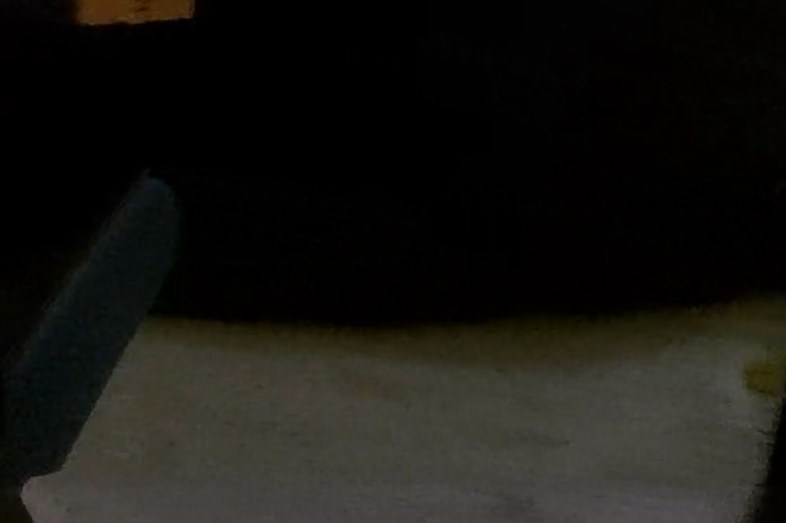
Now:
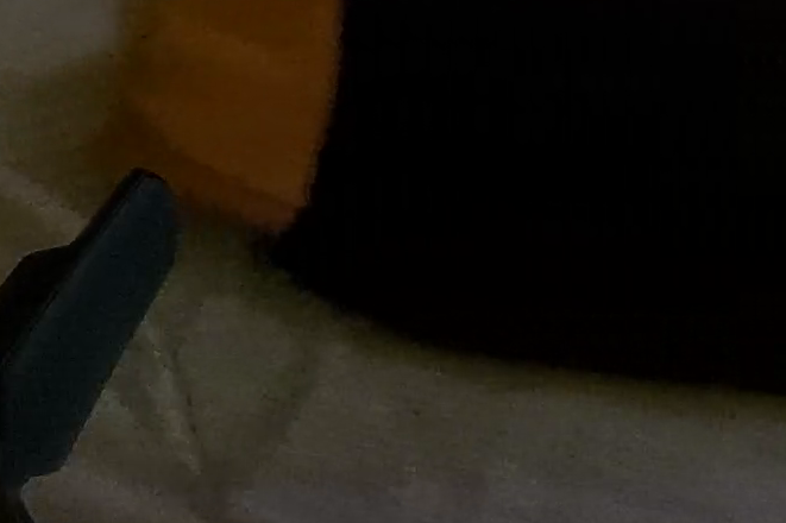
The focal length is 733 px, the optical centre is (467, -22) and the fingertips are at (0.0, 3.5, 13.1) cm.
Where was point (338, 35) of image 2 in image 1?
out of view
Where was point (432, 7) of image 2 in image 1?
[50, 53]
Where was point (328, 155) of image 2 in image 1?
out of view
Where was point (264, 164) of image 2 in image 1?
out of view
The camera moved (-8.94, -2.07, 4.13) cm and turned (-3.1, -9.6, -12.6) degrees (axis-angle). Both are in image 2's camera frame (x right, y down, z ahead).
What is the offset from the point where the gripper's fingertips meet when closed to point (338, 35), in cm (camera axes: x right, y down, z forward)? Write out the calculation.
Same point in image 1: out of view, so can't triangulate
Depth by eye ≈ 17.5 cm
Right of the camera = (x - centre x) × depth / focal length = (338 - 467) × 17.5 / 733 = -3.1 cm
Down from the camera = (y - centre y) × depth / focal length = (35 - (-22)) × 17.5 / 733 = 1.4 cm
Offset = (right, down, depth) - fingertips = (-3.1, 1.4, 17.5) - (0.0, 3.5, 13.1) = (-3.1, -2.1, 4.4) cm
Would closing now pinch that exact spot? no
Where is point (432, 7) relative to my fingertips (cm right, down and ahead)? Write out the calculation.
Same point in image 1: (50, 53)
Lens distortion: too large to triangulate
Depth by eye ≈ 18.5 cm
Right of the camera = (x - centre x) × depth / focal length = (432 - 467) × 18.5 / 733 = -0.9 cm
Down from the camera = (y - centre y) × depth / focal length = (7 - (-22)) × 18.5 / 733 = 0.7 cm
Offset = (right, down, depth) - fingertips = (-0.9, 0.7, 18.5) - (0.0, 3.5, 13.1) = (-0.9, -2.8, 5.4) cm
Would closing now pinch that exact spot? no
